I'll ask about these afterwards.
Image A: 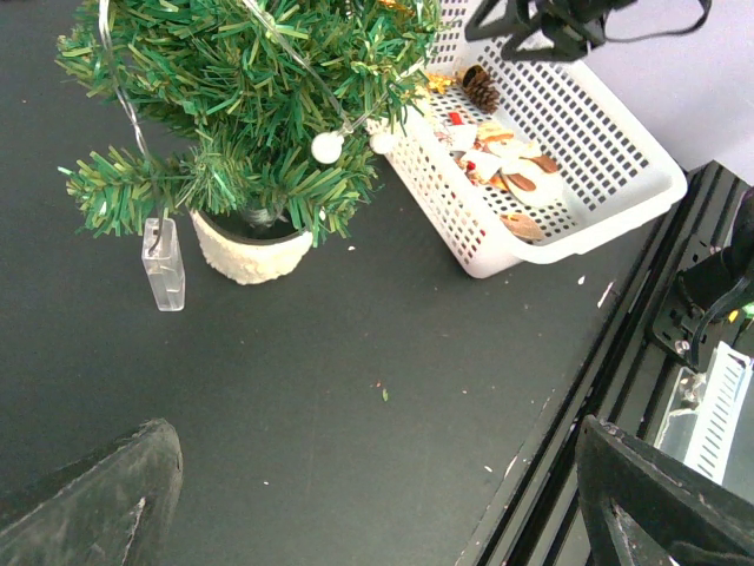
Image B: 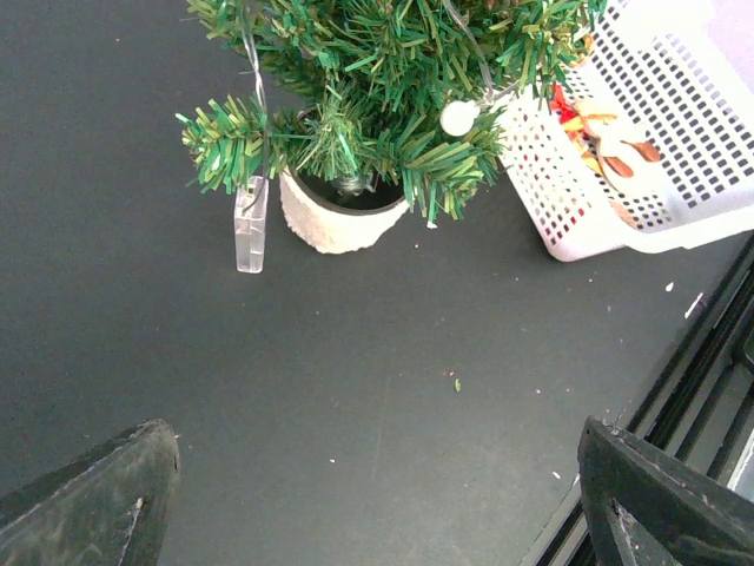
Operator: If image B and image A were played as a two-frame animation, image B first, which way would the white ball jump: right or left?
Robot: Left
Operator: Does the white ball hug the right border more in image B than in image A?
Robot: Yes
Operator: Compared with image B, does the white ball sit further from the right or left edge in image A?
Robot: Right
